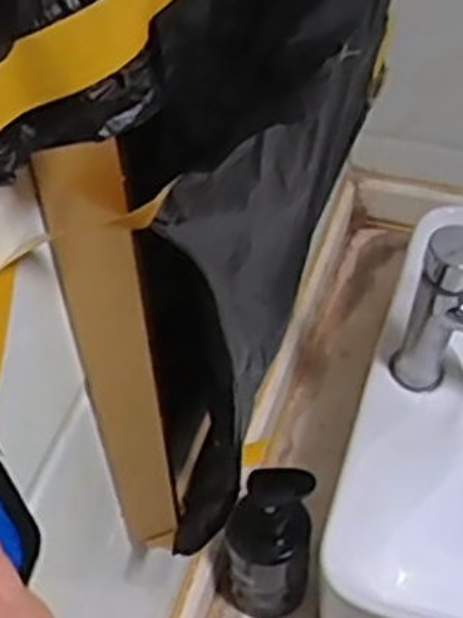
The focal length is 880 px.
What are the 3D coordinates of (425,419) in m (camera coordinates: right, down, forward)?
(0.168, 0.096, 0.751)

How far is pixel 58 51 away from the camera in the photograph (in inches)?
10.50

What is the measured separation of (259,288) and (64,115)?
0.23 metres

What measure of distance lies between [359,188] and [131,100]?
0.76 meters

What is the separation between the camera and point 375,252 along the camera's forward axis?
101.9cm

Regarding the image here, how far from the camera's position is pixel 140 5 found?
27.8 cm

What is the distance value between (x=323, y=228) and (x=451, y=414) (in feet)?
0.94

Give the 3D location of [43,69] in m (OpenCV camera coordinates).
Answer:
(-0.054, -0.069, 0.267)

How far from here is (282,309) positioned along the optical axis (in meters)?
0.54

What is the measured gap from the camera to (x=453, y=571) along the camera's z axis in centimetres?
71.3

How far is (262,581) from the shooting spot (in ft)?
2.29

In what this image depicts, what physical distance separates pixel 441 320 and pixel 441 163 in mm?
348

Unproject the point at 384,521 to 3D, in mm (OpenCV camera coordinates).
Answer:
(128, 178, 719)

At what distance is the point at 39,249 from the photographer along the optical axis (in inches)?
13.88

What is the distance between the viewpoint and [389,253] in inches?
39.90

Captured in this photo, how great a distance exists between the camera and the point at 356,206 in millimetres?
1018
